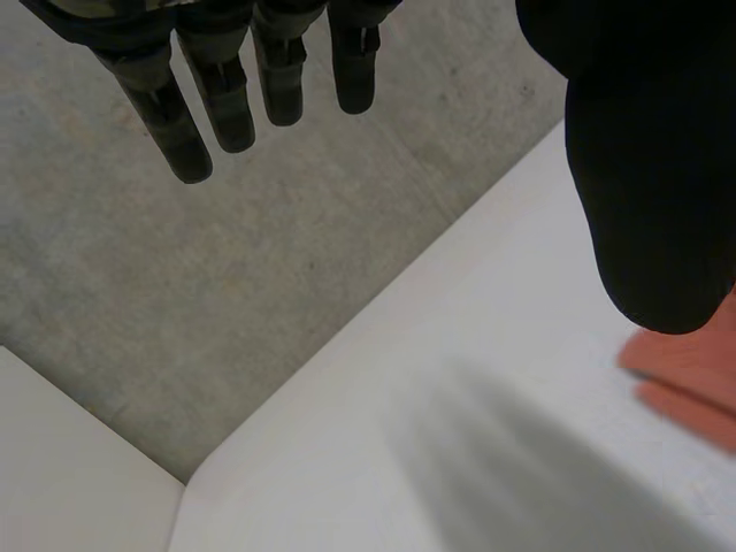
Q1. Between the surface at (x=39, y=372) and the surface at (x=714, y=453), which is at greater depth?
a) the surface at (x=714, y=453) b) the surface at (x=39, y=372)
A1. b)

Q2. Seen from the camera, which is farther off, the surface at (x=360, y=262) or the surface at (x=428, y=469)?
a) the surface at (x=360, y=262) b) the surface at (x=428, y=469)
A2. a)

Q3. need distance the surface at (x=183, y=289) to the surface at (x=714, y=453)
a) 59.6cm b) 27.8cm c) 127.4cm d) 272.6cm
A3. a)

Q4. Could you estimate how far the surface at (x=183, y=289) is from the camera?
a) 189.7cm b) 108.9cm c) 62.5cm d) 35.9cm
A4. c)

